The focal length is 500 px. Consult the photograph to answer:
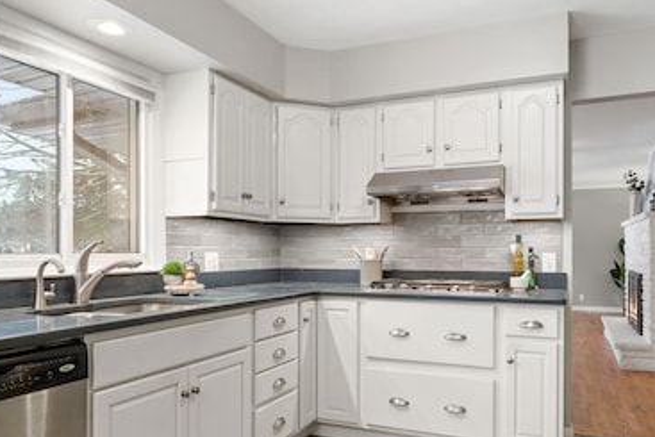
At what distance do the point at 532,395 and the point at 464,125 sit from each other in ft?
5.54

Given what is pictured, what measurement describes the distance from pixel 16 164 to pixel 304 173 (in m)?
1.76

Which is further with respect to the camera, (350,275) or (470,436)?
(350,275)

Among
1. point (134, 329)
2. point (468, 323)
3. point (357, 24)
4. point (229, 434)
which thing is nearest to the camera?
point (134, 329)

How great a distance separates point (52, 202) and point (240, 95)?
1306 mm

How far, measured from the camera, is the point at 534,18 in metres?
3.06

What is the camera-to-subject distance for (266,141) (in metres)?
3.51

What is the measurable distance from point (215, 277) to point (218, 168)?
732mm

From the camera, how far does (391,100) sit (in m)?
3.49

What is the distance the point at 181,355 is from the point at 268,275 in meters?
1.81

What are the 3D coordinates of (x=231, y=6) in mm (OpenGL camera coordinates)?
(-548, 1209, -3044)

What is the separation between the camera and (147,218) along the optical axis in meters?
3.01

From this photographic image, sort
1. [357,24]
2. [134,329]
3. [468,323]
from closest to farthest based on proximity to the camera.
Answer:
[134,329]
[468,323]
[357,24]

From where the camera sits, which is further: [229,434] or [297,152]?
[297,152]

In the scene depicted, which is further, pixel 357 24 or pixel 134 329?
pixel 357 24

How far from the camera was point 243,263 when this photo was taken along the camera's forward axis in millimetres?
3610

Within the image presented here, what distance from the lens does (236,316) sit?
2.41 metres

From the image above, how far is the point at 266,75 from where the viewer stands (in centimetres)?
337

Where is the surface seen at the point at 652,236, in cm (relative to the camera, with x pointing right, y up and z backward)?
(325, -19, -490)

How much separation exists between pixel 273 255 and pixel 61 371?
8.01 ft

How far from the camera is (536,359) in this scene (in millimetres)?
2577

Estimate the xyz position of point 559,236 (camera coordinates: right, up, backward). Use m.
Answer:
(1.50, -0.12, -3.19)

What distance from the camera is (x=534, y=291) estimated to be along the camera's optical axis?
117 inches
